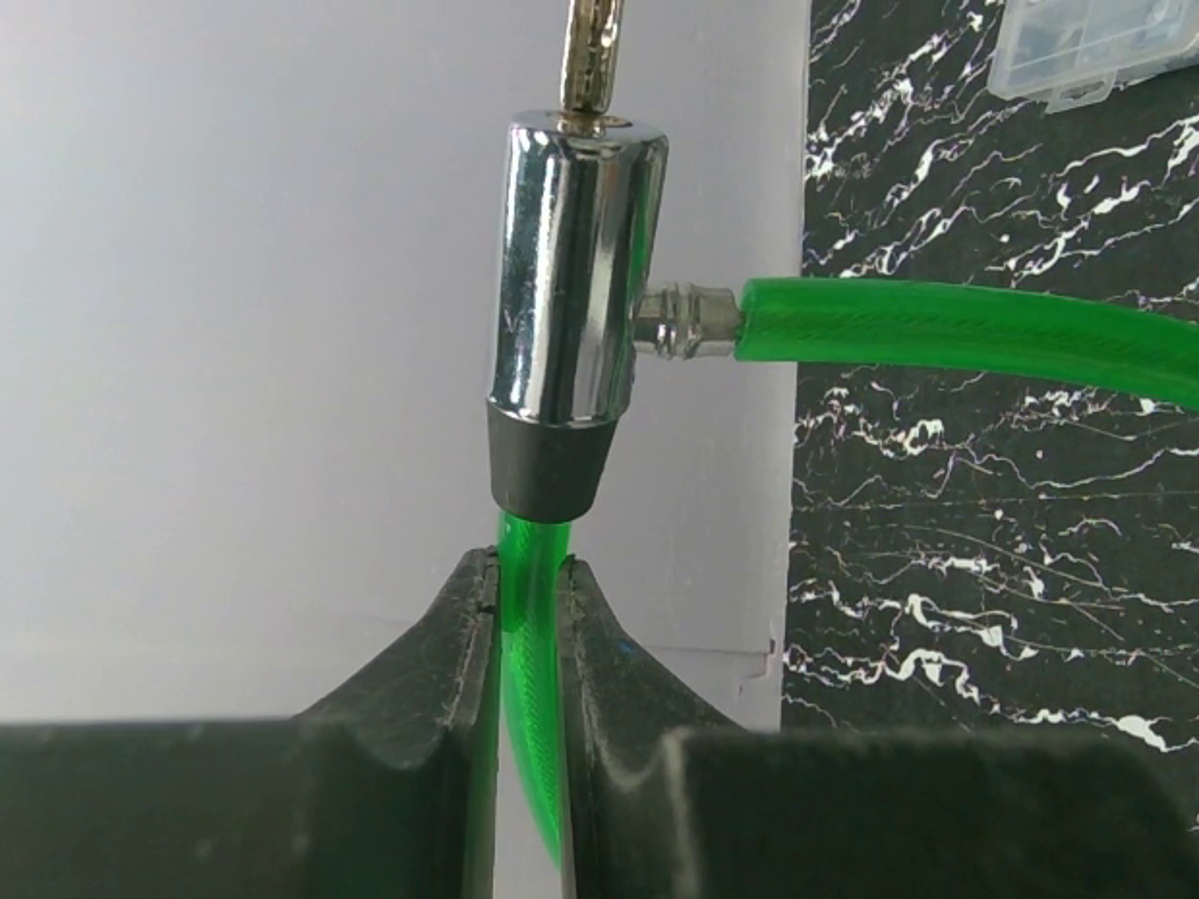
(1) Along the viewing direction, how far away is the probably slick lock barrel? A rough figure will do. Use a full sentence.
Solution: From the lens, the probably slick lock barrel is about 4 inches away.
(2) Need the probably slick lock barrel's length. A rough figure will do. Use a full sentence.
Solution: The maximum extent of the probably slick lock barrel is roughly 2 inches.
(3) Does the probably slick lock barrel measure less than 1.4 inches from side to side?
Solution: Yep
